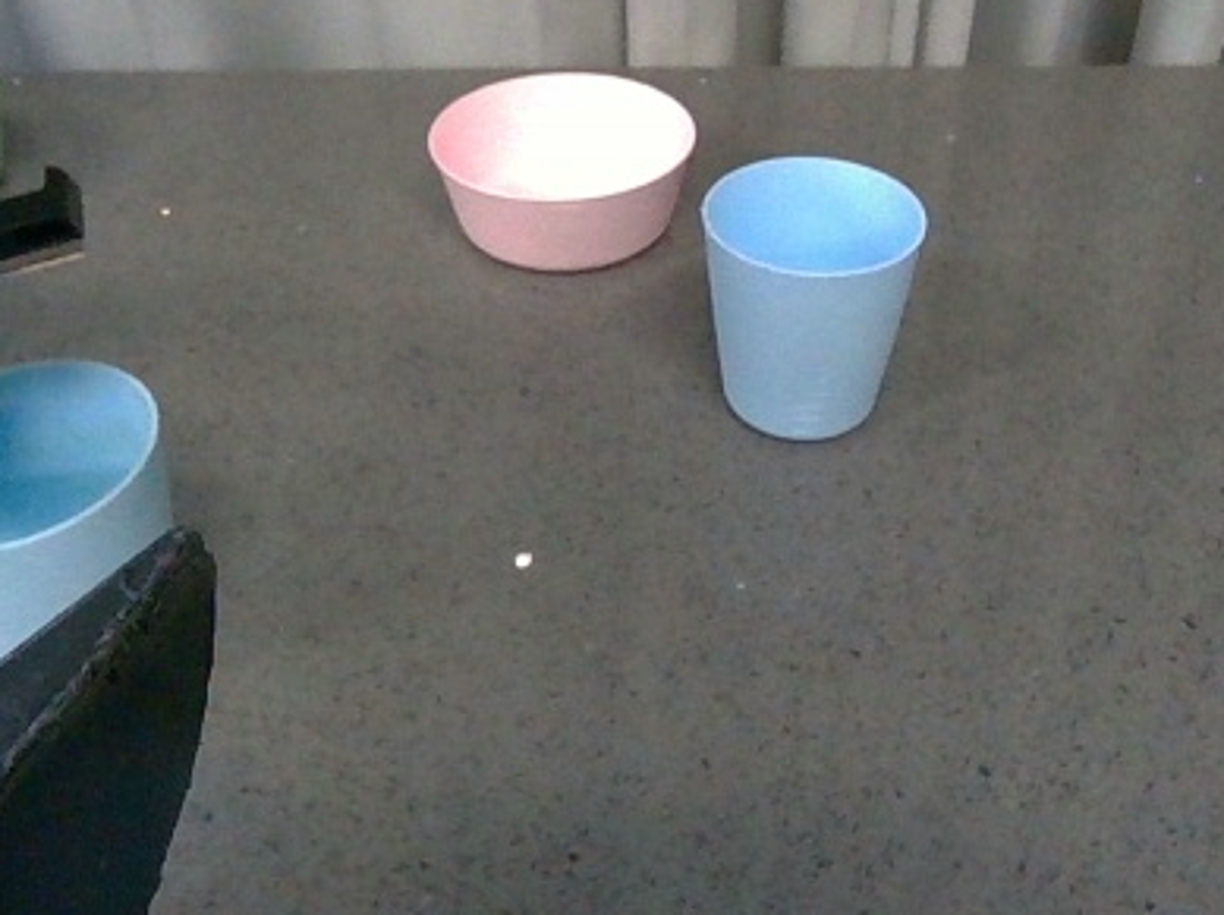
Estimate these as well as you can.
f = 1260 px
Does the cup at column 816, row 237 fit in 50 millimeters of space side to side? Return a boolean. false
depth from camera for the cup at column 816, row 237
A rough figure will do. Approximately 48 centimeters.
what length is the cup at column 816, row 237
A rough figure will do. Around 10 centimeters, longest side.
